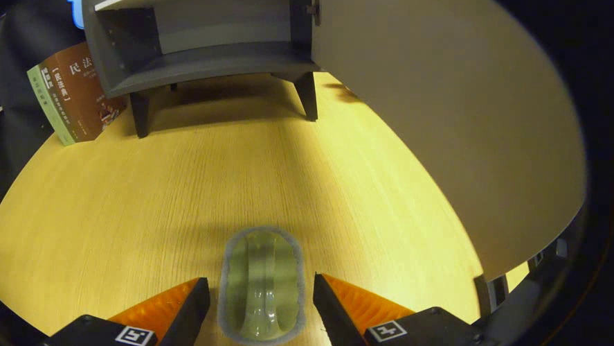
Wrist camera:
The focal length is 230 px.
Q: Compute the depth of pixel (x=258, y=126) in camera coordinates. Measure in cm.
A: 36.8 cm
Q: Compute the depth of the book near (x=78, y=94) in camera coordinates. Measure in cm.
A: 24.7 cm
Q: Compute the depth of pixel (x=167, y=104) in camera coordinates. Measure in cm.
A: 40.8 cm
